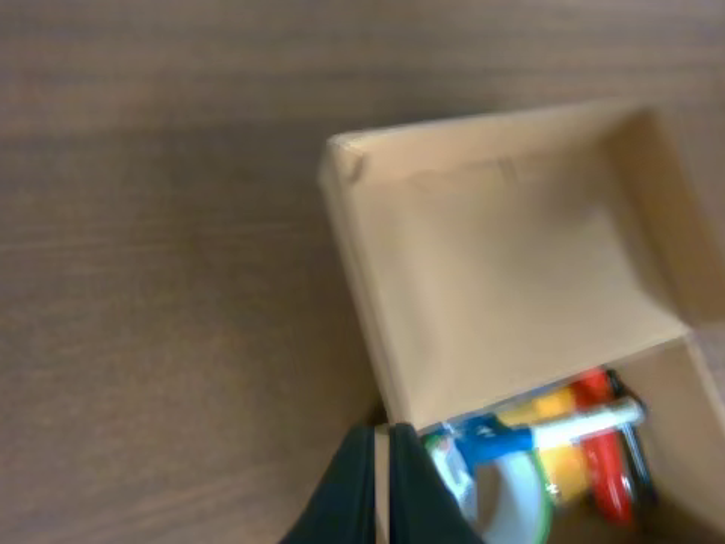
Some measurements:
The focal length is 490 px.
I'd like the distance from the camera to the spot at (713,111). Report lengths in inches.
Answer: ~19.0 in
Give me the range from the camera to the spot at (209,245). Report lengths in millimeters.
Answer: ~336 mm
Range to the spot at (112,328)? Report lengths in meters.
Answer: ~0.310 m
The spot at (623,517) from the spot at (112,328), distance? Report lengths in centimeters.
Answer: ~35.3 cm
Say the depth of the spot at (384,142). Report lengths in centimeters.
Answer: ~23.5 cm
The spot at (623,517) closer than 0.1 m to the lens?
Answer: no
